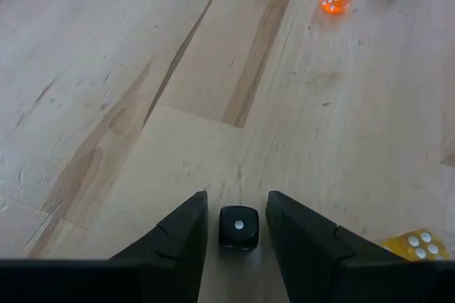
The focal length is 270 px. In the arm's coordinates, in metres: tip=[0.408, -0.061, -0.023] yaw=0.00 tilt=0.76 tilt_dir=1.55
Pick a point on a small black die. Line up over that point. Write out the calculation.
Small black die: pixel (238, 227)
Where the gripper would land: (240, 202)
Offset right in the image ≈ -0.002 m
Offset up in the image ≈ -0.012 m
Image right, in the arm's axes = (cos(yaw), sin(yaw)) = (cos(0.00), sin(0.00)) = (1.000, 0.000)
Image up, in the arm's axes = (-sin(yaw), cos(yaw)) = (0.000, 1.000)
Move = offset right × image right + offset up × image up = -0.002 × (1.000, 0.000) + (-0.012) × (0.000, 1.000) = (-0.002, -0.012) m
Goal = tip + move = (0.408, -0.061) + (-0.002, -0.012) = (0.406, -0.073) m
Distance to move = √((-0.002)² + (-0.012)²) = 0.012 m
Lined up to begin with (within 0.02 m)? 0.012 < 0.02, so yes
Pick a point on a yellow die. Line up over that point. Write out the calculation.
Yellow die: pixel (420, 244)
Where the gripper would land: (240, 202)
Offset right in the image ≈ 0.060 m
Offset up in the image ≈ -0.018 m
Image right, in the arm's axes = (cos(yaw), sin(yaw)) = (cos(0.00), sin(0.00)) = (1.000, 0.000)
Image up, in the arm's axes = (-sin(yaw), cos(yaw)) = (0.000, 1.000)
Move = offset right × image right + offset up × image up = 0.060 × (1.000, 0.000) + (-0.018) × (0.000, 1.000) = (0.060, -0.018) m
Goal = tip + move = (0.408, -0.061) + (0.060, -0.018) = (0.468, -0.079) m
Distance to move = √(0.060² + (-0.018)²) = 0.063 m
Lined up to begin with (within 0.02 m)? 0.063 ≥ 0.02, so no
